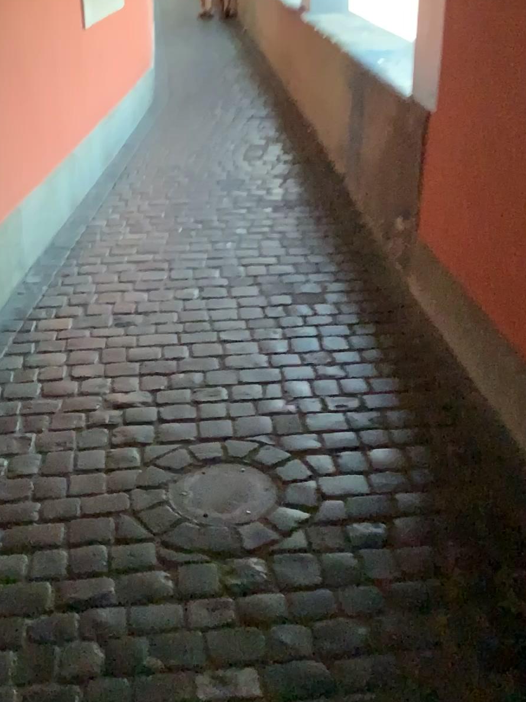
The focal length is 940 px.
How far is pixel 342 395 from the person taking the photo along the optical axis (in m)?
2.66

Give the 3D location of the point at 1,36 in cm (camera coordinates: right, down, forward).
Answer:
(-90, -108, 312)

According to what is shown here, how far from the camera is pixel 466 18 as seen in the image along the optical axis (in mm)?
2645

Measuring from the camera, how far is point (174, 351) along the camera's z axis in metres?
2.92

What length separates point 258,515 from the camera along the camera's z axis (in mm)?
2177

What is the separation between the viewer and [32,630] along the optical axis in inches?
73.5

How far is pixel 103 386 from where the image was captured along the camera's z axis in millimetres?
2717

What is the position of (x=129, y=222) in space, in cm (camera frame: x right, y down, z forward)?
(-57, -55, 399)

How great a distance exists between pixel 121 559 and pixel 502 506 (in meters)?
0.87

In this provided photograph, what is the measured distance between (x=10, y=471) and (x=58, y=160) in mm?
1992

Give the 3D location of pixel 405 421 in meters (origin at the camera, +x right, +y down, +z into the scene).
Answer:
(0.37, 0.19, 2.53)

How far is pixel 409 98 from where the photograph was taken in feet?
12.0

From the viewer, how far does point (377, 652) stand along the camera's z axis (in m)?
1.82

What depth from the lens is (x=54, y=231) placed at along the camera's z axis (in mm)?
3863

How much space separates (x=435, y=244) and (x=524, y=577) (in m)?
1.36

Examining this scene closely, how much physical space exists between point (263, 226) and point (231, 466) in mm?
1778

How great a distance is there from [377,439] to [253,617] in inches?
27.7
